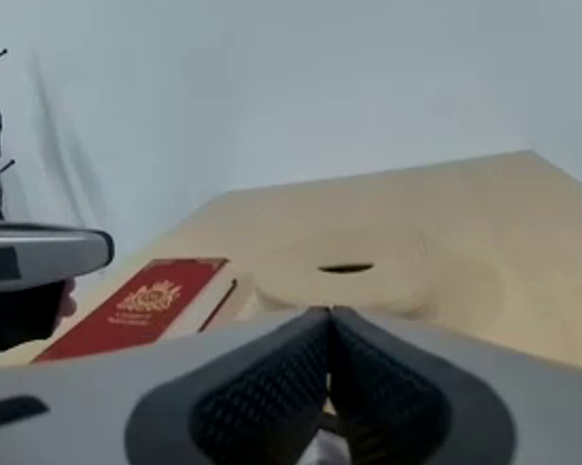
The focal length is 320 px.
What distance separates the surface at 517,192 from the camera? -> around 55.8 centimetres
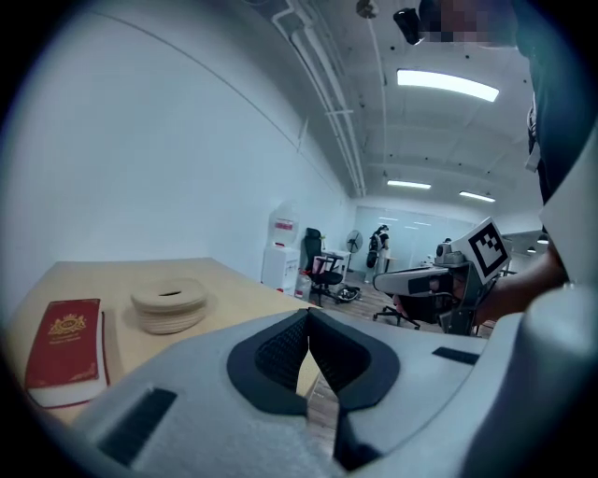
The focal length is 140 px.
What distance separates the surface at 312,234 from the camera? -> around 231.8 centimetres
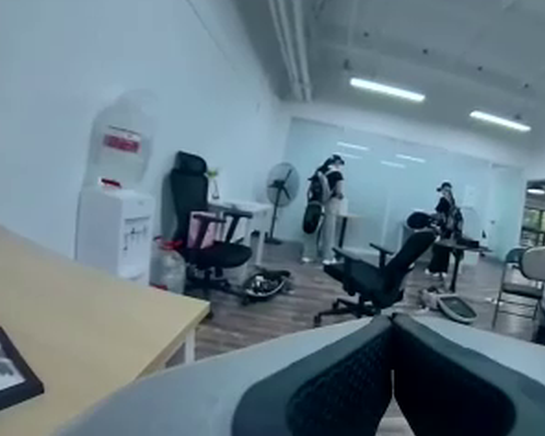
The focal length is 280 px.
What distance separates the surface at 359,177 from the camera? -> around 487.2 centimetres
